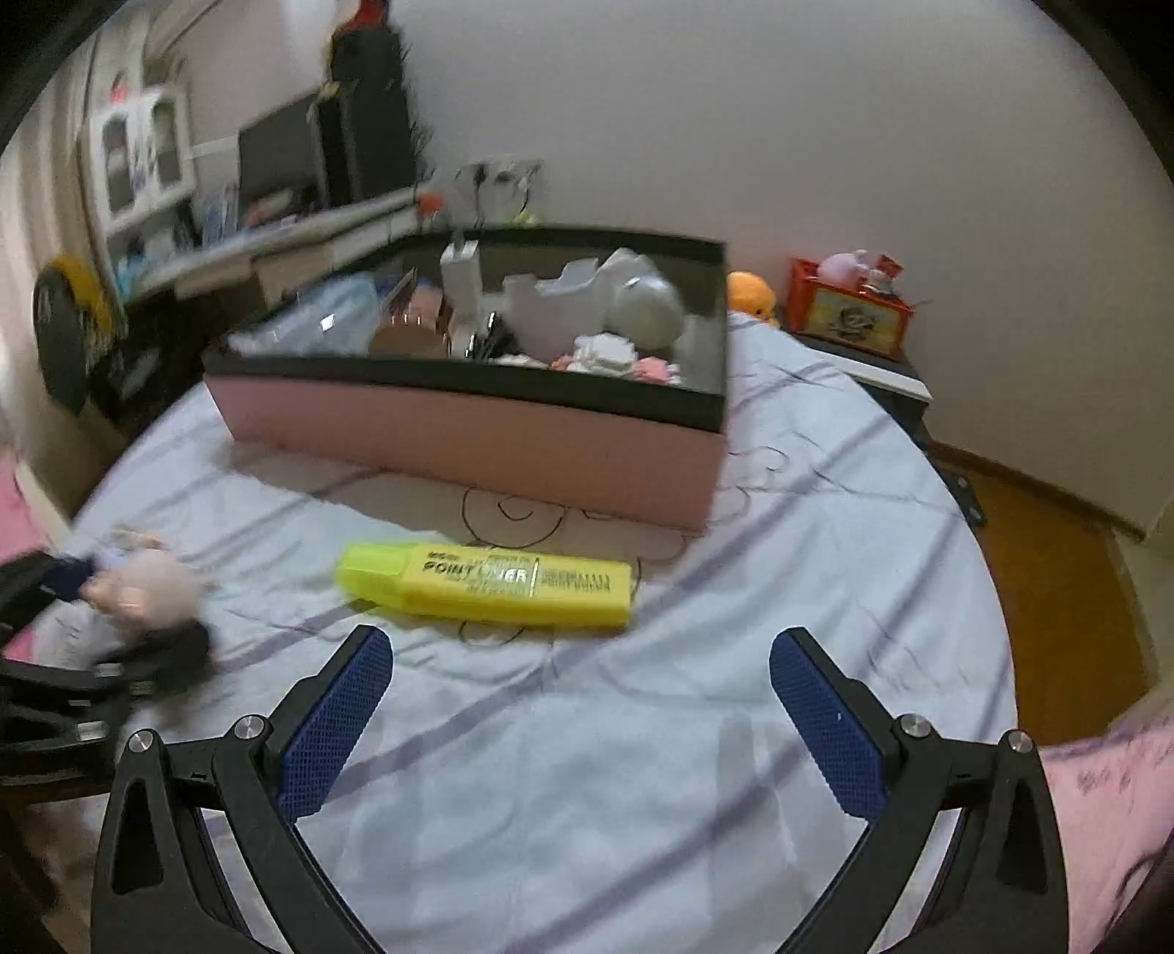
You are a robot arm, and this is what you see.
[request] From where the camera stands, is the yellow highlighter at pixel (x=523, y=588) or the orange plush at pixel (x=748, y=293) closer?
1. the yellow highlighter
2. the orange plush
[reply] 1.
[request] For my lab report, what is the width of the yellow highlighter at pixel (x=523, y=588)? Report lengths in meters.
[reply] 0.023 meters.
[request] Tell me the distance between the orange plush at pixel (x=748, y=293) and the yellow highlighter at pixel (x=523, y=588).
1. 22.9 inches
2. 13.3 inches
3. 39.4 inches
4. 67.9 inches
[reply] 3.
